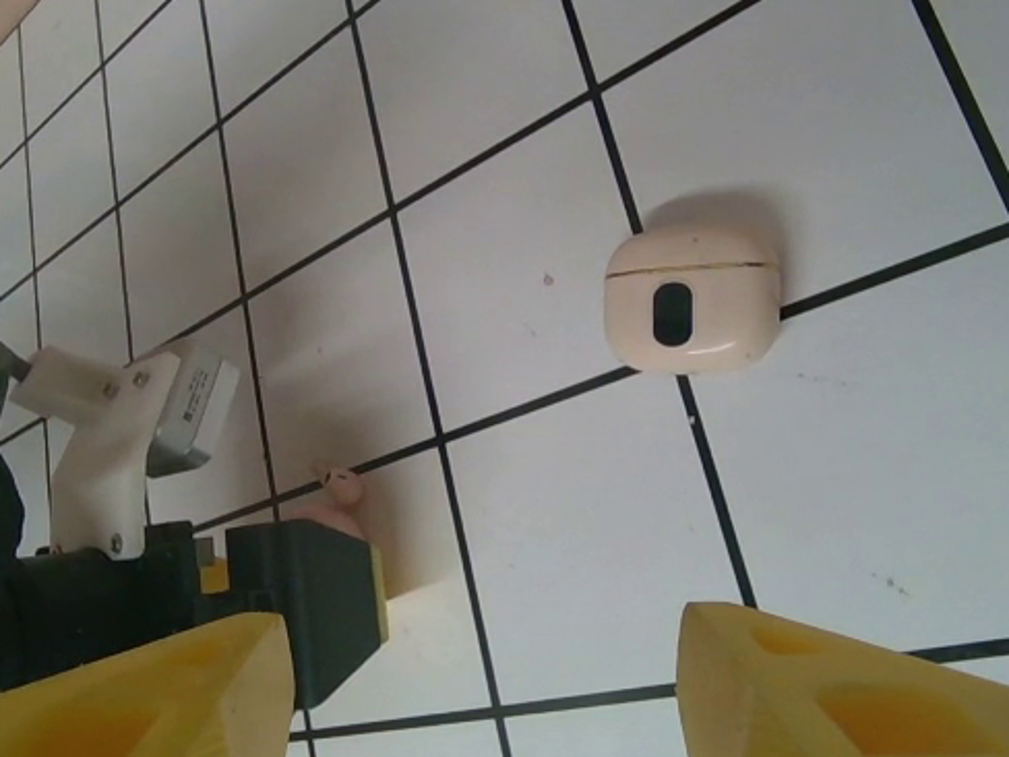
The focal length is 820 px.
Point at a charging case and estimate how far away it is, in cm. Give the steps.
Pixel: (691, 290)
Opposite edges: (604, 299), (780, 299)
Apparent span = 780 - 604 = 176 px
True span ≈ 5.2 cm
Distance from the camera = focal length * true span / apparent span = 820 * 5.2 / 176 = 24.2 cm
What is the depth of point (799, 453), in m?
0.238
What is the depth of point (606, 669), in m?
0.266
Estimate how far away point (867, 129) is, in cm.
23.6
